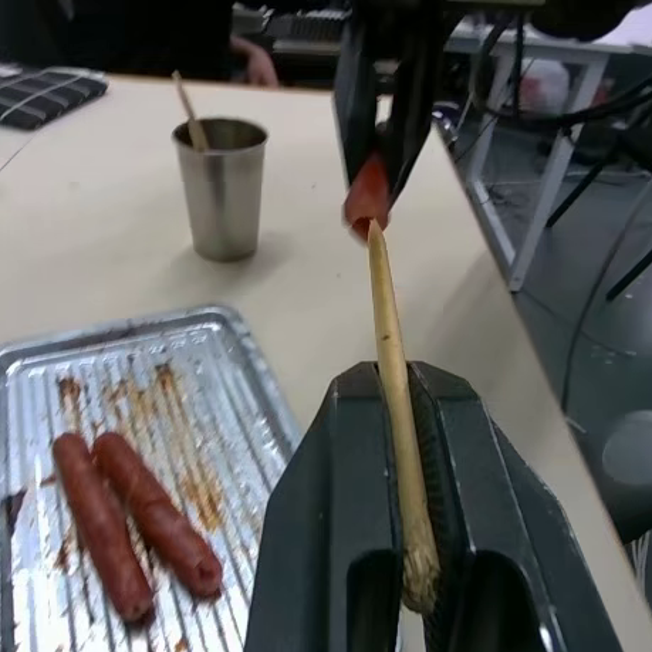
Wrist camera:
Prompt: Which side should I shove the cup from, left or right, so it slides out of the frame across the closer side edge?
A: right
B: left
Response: A

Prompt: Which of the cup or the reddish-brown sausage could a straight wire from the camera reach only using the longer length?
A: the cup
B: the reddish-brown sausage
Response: A

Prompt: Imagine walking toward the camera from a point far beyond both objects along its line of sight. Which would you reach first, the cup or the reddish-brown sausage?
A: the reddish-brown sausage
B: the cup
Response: B

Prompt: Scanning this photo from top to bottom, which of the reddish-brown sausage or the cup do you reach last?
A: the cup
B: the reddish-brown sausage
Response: B

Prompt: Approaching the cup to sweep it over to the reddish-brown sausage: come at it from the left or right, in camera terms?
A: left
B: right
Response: B

